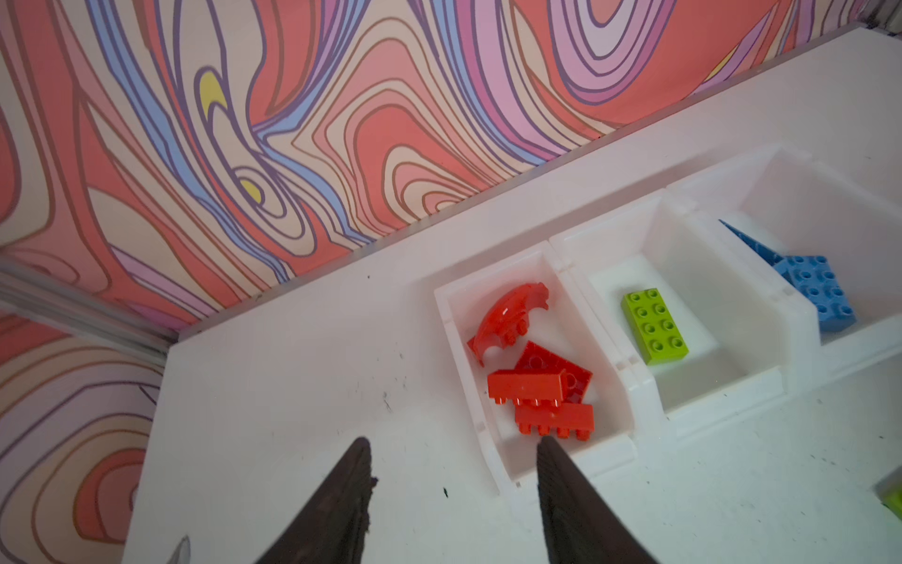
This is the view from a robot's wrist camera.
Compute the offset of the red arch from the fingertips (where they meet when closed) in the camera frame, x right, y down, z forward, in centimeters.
5.3, -1.4, 21.0
